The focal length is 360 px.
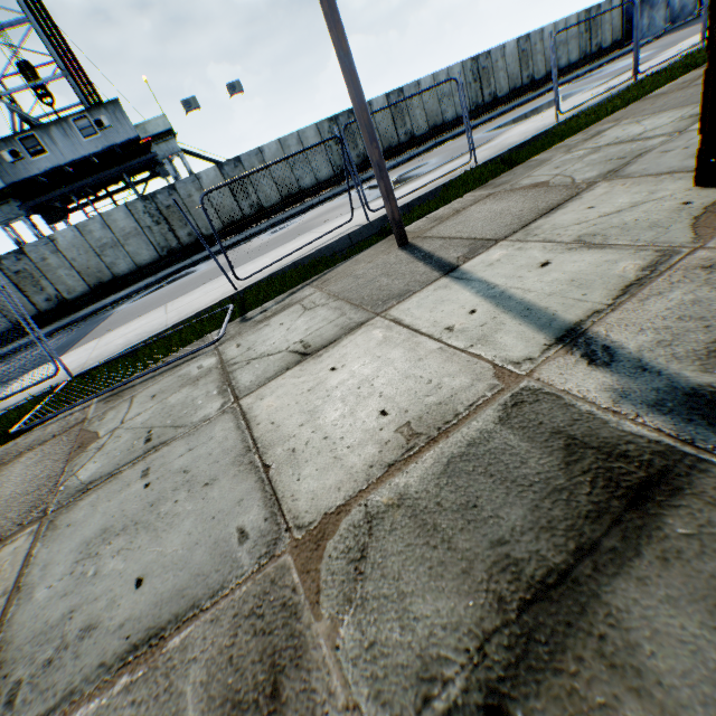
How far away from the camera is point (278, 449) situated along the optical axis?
9.52ft

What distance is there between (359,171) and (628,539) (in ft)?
78.9

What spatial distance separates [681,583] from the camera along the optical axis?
4.40 feet

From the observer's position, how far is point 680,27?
27.4 meters

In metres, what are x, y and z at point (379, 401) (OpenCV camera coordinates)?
(0.18, 0.35, 2.92)

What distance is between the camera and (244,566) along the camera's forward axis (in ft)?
6.91

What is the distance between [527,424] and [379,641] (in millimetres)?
1405

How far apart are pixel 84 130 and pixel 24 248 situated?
290 inches

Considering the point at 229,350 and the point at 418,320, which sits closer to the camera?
the point at 418,320

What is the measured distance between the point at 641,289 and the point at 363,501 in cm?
273

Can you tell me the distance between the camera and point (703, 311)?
242 centimetres

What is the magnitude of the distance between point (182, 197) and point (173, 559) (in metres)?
20.4

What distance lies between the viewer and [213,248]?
1852cm

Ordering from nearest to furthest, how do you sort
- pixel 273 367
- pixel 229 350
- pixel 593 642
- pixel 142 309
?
pixel 593 642 → pixel 273 367 → pixel 229 350 → pixel 142 309

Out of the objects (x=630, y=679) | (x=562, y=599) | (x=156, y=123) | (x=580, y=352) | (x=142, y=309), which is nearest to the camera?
(x=630, y=679)

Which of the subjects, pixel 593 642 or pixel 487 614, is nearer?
pixel 593 642

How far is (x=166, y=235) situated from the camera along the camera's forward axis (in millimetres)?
18719

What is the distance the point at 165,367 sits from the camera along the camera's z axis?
5.66 metres

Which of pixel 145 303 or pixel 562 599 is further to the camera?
pixel 145 303

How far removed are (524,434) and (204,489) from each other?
2.38 metres

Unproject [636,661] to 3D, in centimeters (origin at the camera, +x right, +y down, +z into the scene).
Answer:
(95, 104, 122)

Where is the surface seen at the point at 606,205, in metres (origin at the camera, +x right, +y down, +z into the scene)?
(3.11, -1.91, 4.47)

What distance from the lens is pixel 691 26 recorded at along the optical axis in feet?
80.0
